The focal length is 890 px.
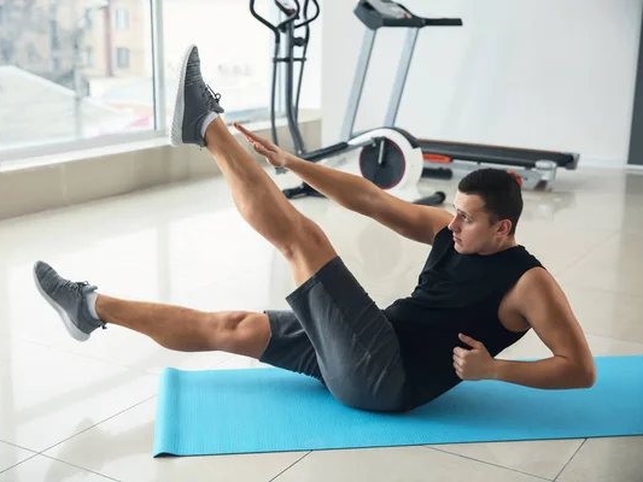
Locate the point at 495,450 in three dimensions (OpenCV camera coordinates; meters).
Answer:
(0.45, 0.54, 2.32)

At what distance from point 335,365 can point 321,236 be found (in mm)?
342

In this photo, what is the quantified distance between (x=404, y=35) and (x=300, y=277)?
5750mm

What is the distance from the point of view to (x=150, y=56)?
6.81 metres

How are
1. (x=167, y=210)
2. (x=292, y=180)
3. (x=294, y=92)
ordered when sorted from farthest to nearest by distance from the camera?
(x=294, y=92) → (x=292, y=180) → (x=167, y=210)

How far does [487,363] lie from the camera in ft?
7.24

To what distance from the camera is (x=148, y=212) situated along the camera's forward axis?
5361 millimetres

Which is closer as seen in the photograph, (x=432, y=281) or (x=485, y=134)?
(x=432, y=281)

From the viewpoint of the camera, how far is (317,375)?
2.53 metres

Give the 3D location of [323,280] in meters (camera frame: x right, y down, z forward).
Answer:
(0.01, 0.10, 2.27)

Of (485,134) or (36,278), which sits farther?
(485,134)

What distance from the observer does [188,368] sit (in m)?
2.87

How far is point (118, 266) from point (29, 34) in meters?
2.40

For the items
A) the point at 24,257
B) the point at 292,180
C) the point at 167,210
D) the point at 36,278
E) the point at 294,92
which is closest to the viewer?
the point at 36,278

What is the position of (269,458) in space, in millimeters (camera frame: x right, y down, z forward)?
(-130, 546, 2241)

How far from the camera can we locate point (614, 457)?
7.51 feet

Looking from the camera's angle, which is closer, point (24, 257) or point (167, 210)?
point (24, 257)

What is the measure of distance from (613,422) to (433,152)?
407cm

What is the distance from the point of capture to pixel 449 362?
91.7 inches

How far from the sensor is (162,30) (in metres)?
6.71

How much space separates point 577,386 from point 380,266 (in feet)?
6.57

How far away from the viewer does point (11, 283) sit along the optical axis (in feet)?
12.4

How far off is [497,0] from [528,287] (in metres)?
5.53
